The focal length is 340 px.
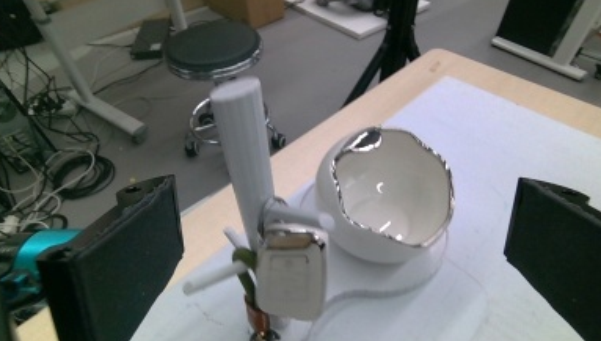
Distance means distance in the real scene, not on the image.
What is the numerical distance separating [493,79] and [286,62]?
55.48 inches

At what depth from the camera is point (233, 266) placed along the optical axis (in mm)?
202

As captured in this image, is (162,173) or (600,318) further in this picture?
(162,173)

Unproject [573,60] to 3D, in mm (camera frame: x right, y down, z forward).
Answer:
(1420, -572, 1722)

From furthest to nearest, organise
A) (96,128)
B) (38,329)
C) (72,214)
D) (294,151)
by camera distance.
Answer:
(96,128) > (72,214) > (294,151) > (38,329)

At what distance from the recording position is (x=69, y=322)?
0.189ft

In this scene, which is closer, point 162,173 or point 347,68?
point 162,173

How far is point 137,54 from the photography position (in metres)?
1.911

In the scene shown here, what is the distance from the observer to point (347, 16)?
85.50 inches

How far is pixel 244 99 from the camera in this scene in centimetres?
12.6

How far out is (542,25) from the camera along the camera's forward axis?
5.562 feet

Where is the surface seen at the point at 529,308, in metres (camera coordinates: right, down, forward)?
(0.220, 0.132, 0.318)

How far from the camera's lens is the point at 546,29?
1.683 meters

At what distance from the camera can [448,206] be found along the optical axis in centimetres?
31.9

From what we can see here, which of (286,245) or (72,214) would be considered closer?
(286,245)

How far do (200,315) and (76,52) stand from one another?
2221 mm

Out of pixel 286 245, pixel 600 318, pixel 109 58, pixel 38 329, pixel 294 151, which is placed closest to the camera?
pixel 600 318

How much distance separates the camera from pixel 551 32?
5.491 feet

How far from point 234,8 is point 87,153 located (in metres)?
1.333

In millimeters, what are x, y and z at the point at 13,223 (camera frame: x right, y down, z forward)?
(-955, 178, 1149)

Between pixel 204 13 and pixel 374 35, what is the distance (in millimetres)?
1204

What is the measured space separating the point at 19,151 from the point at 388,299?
4.960 ft

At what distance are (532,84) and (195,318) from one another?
65.5 cm
